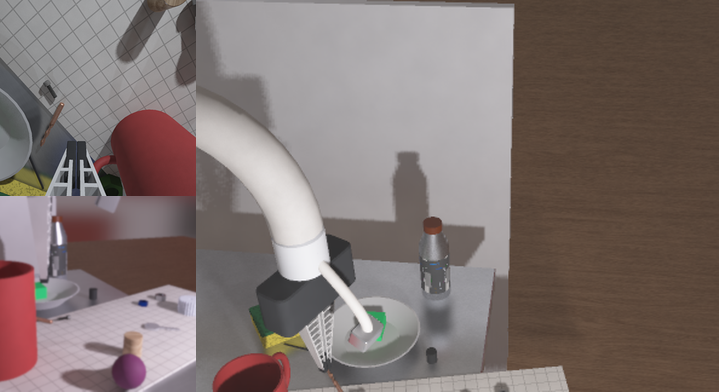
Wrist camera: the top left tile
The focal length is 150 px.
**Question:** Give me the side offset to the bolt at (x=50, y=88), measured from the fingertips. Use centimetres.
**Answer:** Approximately 3.1 centimetres to the left.

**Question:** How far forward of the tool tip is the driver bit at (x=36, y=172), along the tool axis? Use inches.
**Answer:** 2.8 inches in the pointing direction.

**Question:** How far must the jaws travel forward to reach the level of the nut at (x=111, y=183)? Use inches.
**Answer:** About 2.2 inches, forward only.

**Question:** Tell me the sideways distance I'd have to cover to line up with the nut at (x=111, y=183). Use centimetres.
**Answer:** Maybe 4.8 centimetres to the right.

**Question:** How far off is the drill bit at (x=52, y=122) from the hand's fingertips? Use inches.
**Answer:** I'd put it at 2.9 inches.

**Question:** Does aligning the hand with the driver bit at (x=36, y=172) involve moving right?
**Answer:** no

